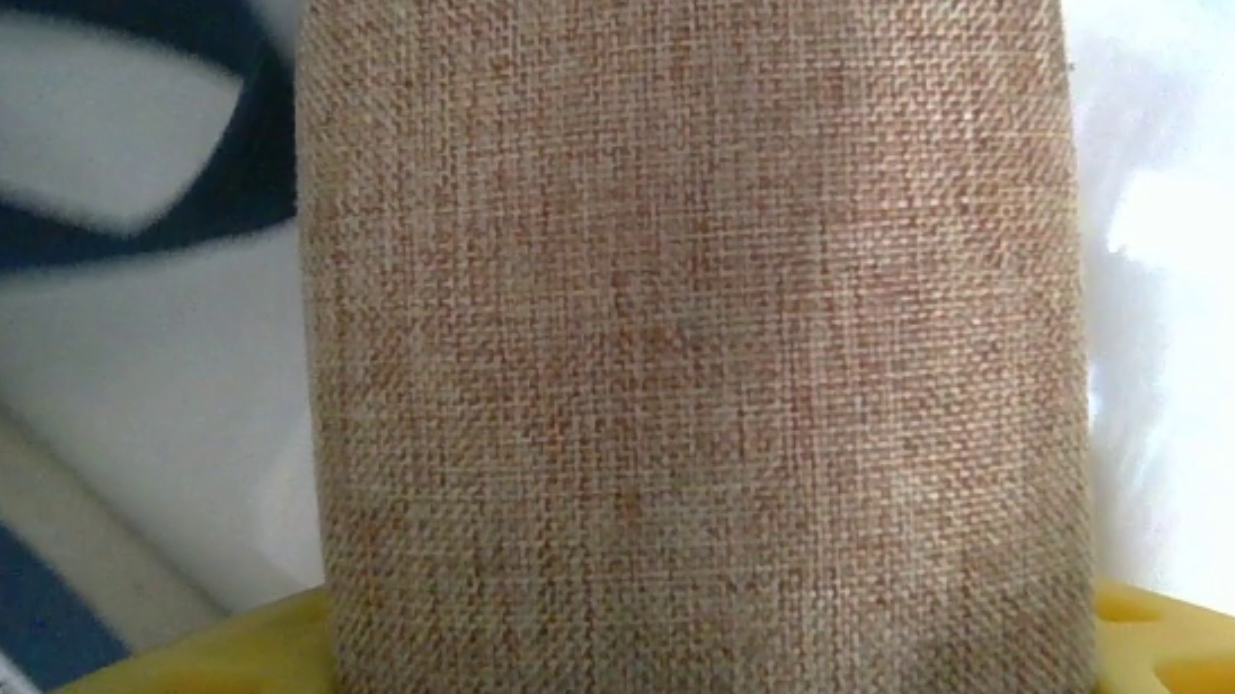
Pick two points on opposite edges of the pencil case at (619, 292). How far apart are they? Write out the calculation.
Actual size ≈ 5.6 cm
Edges: (307, 299), (1077, 282)
Size in the image = sqrt((1077 - 307)^2 + (299 - 282)^2) = 770 px
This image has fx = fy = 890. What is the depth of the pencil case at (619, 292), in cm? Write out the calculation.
Distance from the camera = focal length * actual size / size in the image = 890 * 5.6 / 770 = 6.5 cm
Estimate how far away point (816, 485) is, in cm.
5.9
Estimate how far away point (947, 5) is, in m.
0.063
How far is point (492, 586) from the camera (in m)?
0.060
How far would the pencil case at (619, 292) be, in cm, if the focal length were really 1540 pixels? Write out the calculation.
Distance from the camera = focal length * actual size / size in the image = 1540 * 5.6 / 770 = 11.2 cm
